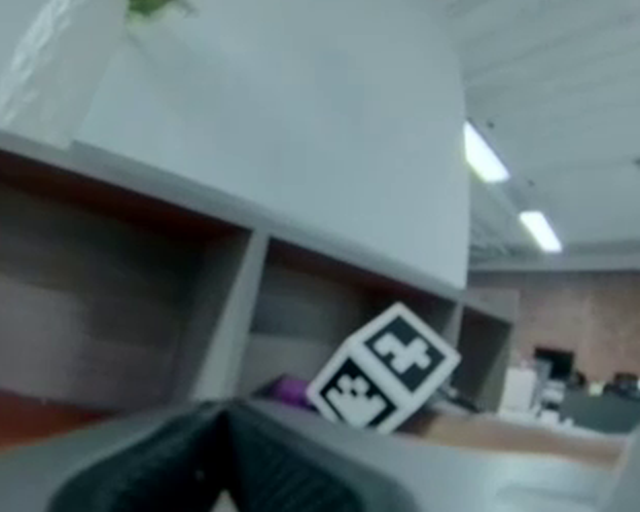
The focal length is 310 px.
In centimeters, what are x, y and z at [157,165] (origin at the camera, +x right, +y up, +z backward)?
(-17.3, 10.2, -29.7)

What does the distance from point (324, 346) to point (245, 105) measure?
0.35 m

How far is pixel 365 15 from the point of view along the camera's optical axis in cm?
58.9

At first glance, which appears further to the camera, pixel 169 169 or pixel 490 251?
pixel 490 251

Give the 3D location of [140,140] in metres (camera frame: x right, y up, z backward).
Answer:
(-0.189, 0.129, -0.286)

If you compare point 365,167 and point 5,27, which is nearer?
point 5,27

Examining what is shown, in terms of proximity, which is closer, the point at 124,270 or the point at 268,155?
the point at 124,270

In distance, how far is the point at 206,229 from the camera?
245 mm

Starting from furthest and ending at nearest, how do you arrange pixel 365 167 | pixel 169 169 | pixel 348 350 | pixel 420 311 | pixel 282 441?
pixel 365 167 > pixel 420 311 > pixel 169 169 > pixel 348 350 > pixel 282 441

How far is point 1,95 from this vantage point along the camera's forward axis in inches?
4.69

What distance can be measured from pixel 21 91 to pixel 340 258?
28.0 centimetres

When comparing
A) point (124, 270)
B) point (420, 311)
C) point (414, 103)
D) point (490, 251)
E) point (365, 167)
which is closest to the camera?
point (124, 270)

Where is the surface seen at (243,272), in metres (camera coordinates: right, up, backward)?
(-0.055, -0.012, -0.222)

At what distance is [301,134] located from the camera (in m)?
0.44

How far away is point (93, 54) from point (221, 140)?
0.19m

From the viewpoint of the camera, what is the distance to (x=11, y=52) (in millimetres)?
182

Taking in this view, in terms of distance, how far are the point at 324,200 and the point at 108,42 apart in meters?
0.34

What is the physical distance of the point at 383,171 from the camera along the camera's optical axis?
22.08 inches

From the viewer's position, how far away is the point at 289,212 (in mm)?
414

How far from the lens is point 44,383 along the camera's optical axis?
0.21 metres

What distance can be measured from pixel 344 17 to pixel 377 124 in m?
0.23

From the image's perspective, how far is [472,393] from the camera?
0.59m

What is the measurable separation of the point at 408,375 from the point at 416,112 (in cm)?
61.6
